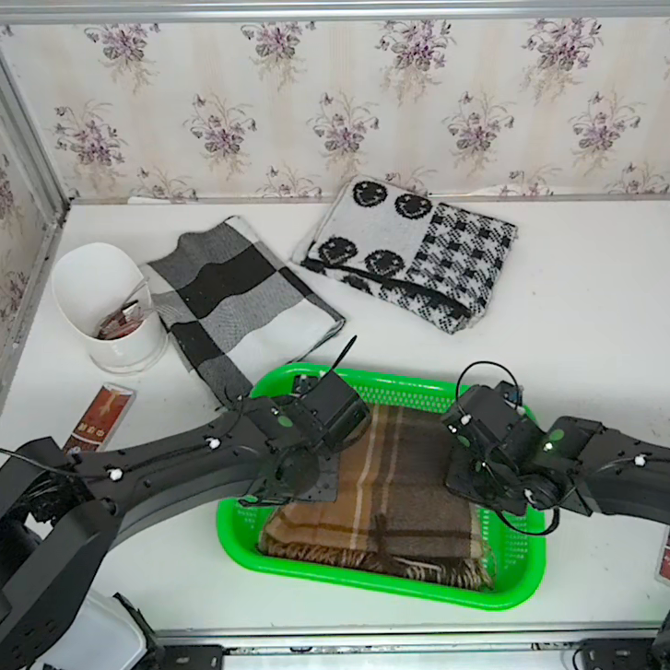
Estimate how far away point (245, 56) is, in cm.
105.8
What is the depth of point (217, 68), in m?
1.066
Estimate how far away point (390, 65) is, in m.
1.084
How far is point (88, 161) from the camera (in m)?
1.201
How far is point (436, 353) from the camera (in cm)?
104.8
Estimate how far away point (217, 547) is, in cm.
76.3
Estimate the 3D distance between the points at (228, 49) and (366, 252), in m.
0.386
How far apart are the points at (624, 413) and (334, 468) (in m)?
0.457
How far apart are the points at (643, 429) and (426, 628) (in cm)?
41.2
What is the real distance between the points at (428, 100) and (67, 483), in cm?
84.5
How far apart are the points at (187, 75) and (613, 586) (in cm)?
94.2
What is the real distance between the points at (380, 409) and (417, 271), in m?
0.256
